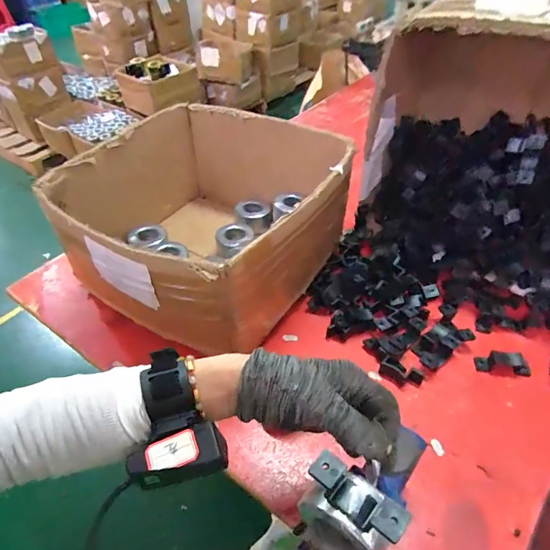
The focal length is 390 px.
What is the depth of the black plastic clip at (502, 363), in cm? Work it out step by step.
Edge pixels: (474, 361), (529, 367)
Actual span ≈ 7.0 cm
Span in pixels = √((529 − 474)² + (367 − 361)²) = 55 px
Distance from the camera = focal length × actual span / span in pixels = 390 × 7.0 / 55 = 49.6 cm
